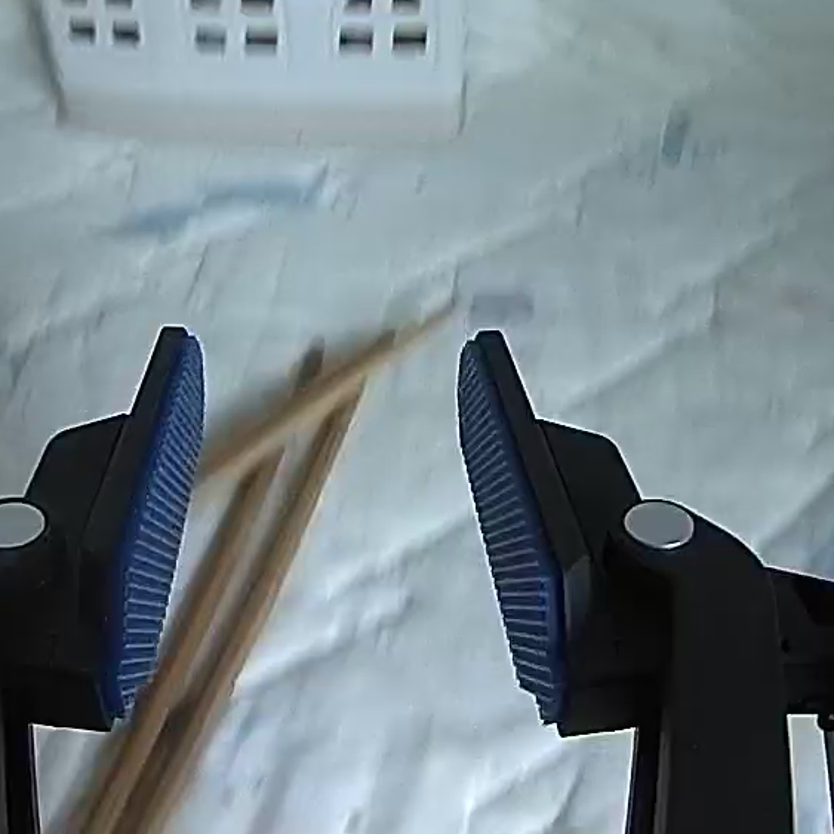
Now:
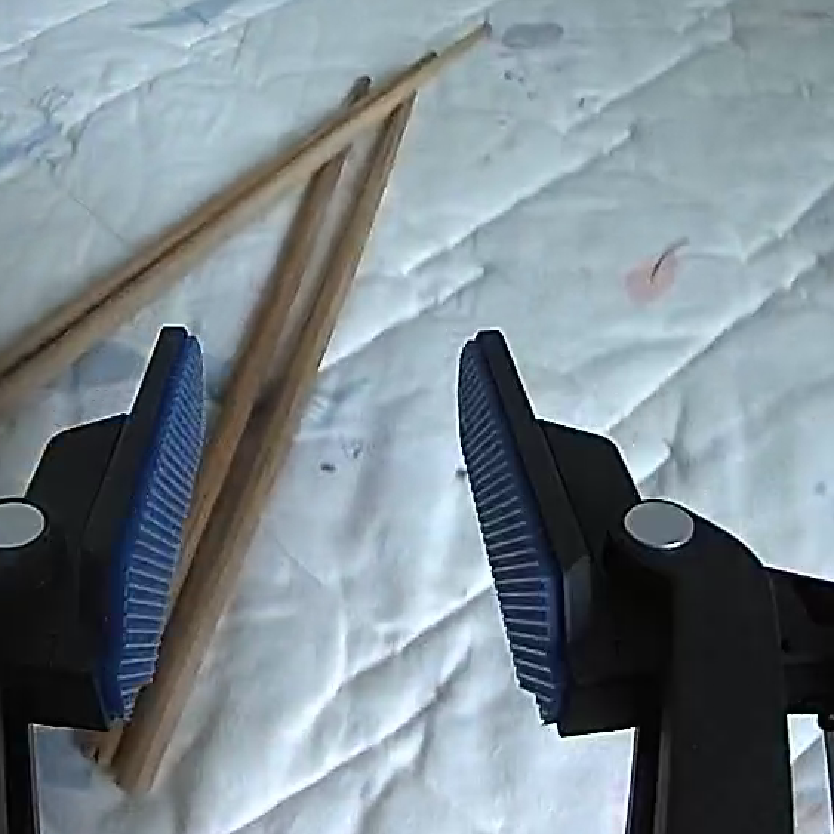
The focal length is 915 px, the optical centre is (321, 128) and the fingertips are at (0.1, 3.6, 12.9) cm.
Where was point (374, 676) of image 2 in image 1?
out of view
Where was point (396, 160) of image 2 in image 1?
[336, 460]
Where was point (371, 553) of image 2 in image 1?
out of view
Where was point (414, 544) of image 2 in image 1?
out of view
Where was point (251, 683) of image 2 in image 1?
out of view
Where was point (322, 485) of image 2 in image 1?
[220, 814]
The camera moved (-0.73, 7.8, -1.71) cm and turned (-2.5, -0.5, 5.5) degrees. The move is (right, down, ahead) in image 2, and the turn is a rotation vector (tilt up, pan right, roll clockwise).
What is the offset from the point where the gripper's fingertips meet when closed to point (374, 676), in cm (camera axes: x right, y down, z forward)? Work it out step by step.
In image 1: out of view, so can't triangulate
Estimated depth ≈ 16.2 cm
Right of the camera ≈ 1.1 cm
Down from the camera ≈ 11.2 cm
From the fingertips = (right, down, depth) - fingertips = (1.1, 11.2, 16.2) - (0.1, 3.6, 12.9) = (1.0, 7.6, 3.3) cm
Between the fingers? no
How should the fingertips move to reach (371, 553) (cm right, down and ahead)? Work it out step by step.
In image 1: out of view, so can't triangulate
Estimated depth ≈ 18.5 cm
Right of the camera ≈ 1.1 cm
Down from the camera ≈ 9.3 cm
From the fingertips = (right, down, depth) - fingertips = (1.1, 9.3, 18.5) - (0.1, 3.6, 12.9) = (1.0, 5.7, 5.6) cm
Between the fingers? no
